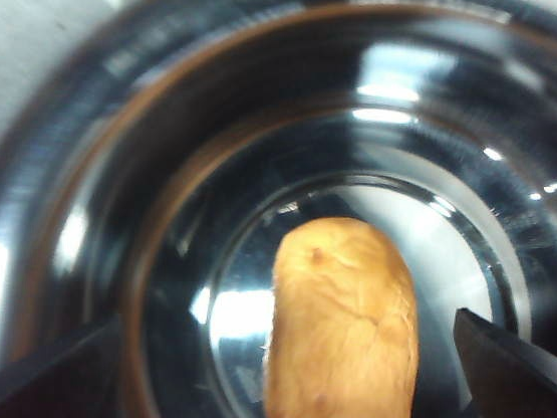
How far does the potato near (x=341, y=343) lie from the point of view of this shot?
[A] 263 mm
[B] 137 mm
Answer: B
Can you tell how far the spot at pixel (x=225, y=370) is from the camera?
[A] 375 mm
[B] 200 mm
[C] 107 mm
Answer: B
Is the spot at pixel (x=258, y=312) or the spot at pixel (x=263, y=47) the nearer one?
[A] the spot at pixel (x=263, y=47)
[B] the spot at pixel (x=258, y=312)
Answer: A
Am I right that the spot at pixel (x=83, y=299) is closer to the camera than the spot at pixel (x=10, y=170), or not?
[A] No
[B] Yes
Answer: A
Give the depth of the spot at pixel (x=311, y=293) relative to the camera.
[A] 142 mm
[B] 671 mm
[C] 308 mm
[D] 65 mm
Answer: A
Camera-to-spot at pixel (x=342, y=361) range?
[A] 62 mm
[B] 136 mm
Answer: B
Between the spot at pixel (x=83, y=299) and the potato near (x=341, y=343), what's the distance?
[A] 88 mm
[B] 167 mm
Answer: A
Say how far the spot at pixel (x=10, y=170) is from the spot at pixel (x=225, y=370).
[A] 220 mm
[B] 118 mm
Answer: B
